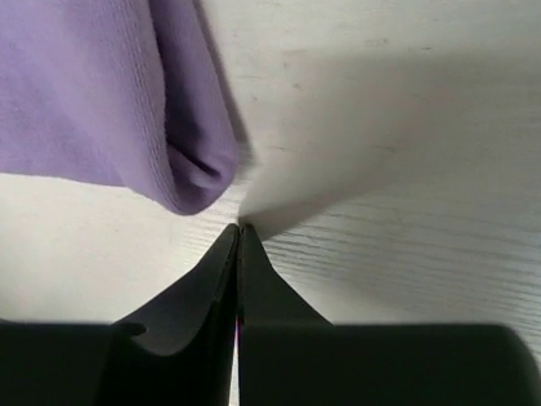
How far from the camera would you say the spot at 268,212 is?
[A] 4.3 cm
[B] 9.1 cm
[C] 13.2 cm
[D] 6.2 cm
[C] 13.2 cm
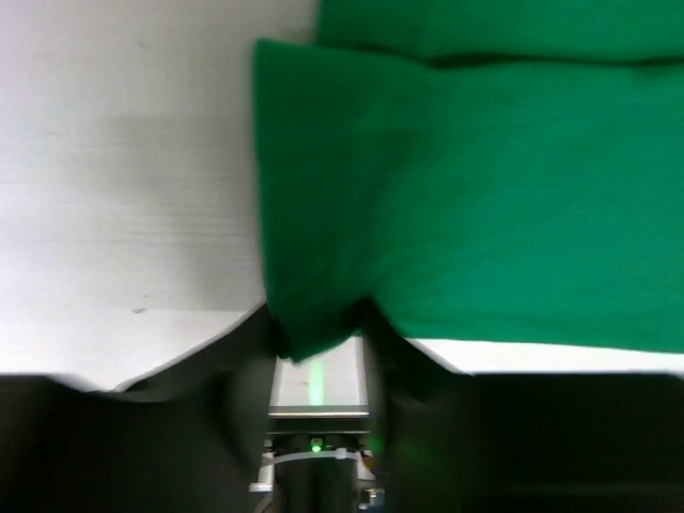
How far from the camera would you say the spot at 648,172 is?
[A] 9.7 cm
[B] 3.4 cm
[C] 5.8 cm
[A] 9.7 cm
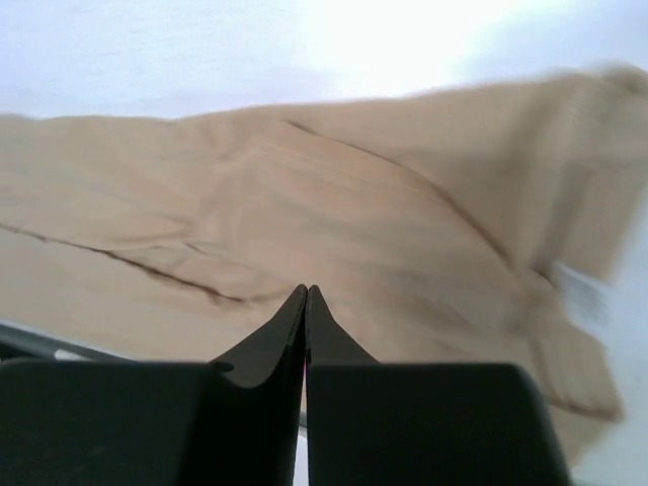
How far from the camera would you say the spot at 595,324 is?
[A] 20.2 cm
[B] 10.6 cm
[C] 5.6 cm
[A] 20.2 cm
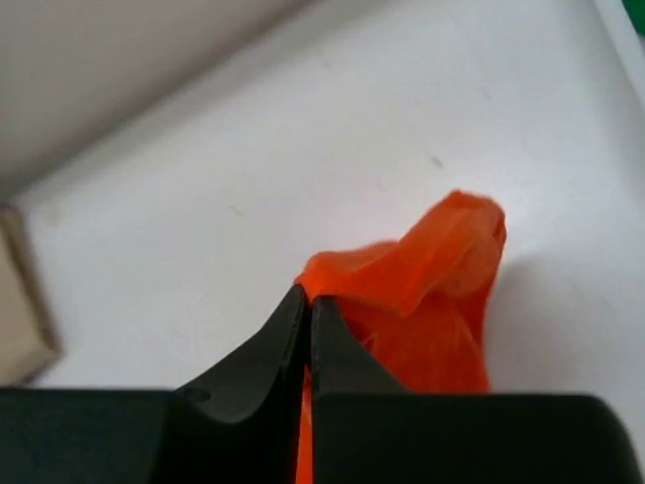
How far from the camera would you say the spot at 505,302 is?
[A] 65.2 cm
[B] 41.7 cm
[B] 41.7 cm
